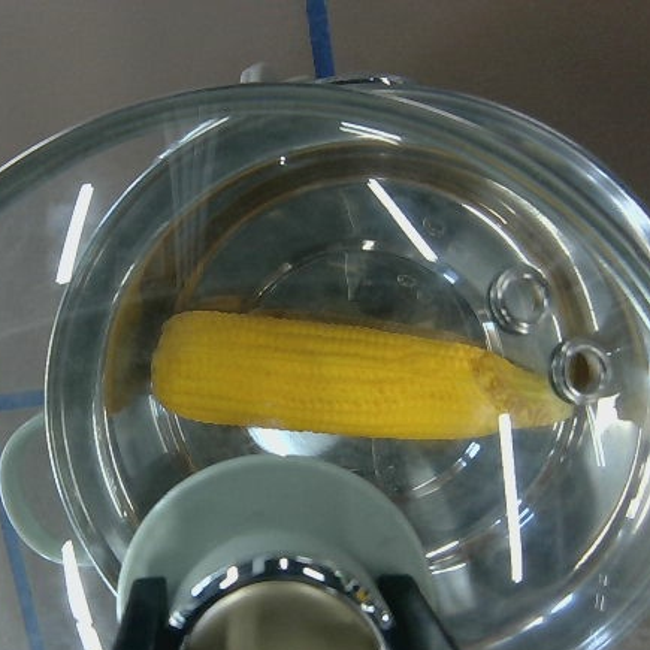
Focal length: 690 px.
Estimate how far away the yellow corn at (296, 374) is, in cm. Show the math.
Actual size ≈ 14.4 cm
Edge pixels: (152, 361), (557, 398)
Apparent size = √((557 − 152)² + (398 − 361)²) = 407 px
Depth = focal length × actual size / apparent size = 690 × 14.4 / 407 = 24.4 cm
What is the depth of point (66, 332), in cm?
24.6
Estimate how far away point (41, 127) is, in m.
0.40
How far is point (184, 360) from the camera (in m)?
0.26
